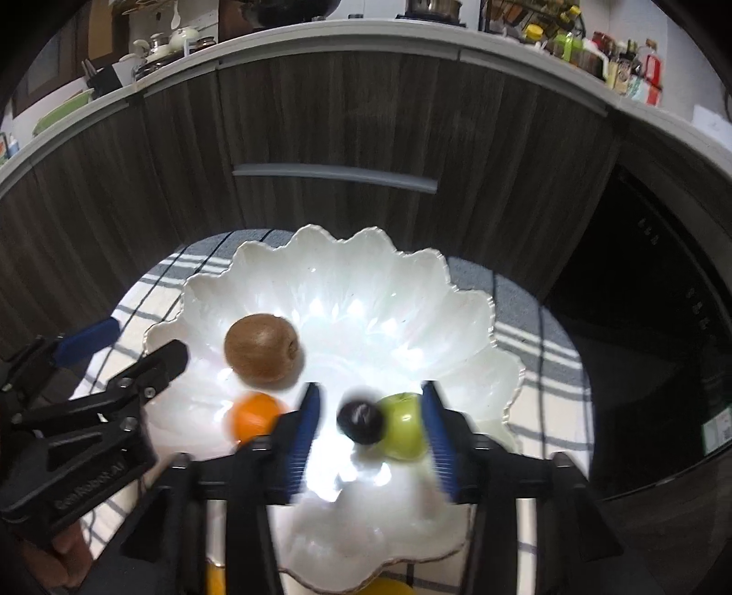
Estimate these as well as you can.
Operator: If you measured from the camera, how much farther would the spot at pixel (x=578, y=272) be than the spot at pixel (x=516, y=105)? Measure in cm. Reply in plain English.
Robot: Roughly 15.8 centimeters farther from the camera.
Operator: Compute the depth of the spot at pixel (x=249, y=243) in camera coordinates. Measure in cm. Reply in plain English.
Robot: About 24.1 centimeters from the camera.
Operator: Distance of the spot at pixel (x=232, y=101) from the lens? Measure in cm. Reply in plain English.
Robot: Somewhere near 51.0 centimeters.
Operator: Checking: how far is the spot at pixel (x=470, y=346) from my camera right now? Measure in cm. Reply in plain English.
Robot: 21.0 centimeters from the camera.
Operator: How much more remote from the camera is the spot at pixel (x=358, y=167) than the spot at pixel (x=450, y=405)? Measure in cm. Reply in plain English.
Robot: 42.2 centimeters farther.
